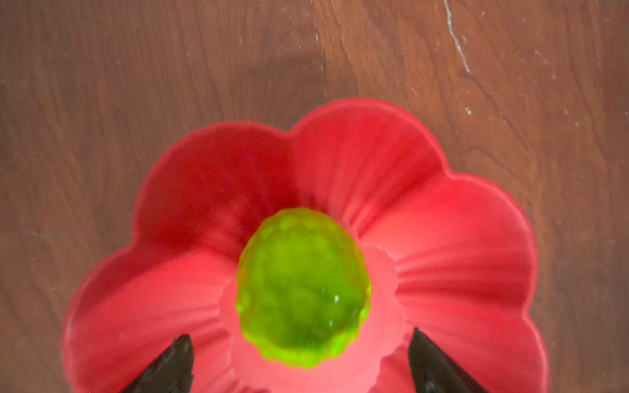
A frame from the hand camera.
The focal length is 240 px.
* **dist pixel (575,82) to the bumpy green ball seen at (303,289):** 239 mm
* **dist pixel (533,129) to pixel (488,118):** 36 mm
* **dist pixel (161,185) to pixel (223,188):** 29 mm
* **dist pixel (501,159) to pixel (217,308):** 223 mm
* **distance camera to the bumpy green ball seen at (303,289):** 99 mm
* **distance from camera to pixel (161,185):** 109 mm
